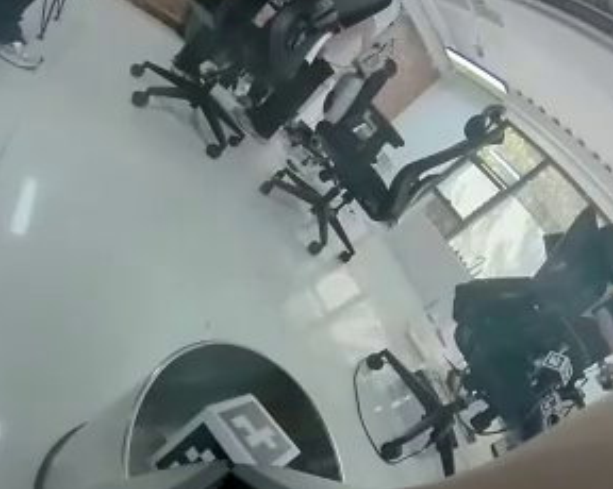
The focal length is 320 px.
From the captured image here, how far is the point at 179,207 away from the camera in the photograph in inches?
35.84

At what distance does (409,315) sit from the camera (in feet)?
8.179

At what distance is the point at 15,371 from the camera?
0.299m

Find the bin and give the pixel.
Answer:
(173, 396)

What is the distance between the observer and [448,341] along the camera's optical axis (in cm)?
295.1

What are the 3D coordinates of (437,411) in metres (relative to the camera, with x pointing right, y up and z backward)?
(0.503, -0.590, -1.074)

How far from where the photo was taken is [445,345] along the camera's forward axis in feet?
9.487

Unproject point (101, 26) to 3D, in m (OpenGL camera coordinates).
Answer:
(-1.174, 1.420, -1.587)

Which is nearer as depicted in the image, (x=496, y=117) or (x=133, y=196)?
(x=133, y=196)

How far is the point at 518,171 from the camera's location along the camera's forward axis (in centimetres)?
483.4

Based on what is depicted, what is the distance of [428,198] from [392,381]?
4.608 metres

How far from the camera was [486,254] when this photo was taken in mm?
4666

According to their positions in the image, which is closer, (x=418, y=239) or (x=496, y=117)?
(x=496, y=117)

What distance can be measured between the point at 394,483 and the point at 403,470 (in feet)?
0.362

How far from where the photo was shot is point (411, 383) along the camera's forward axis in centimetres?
118.0

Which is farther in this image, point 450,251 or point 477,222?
point 477,222

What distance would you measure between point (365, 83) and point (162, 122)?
1.658 meters

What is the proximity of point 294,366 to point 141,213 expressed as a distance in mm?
580
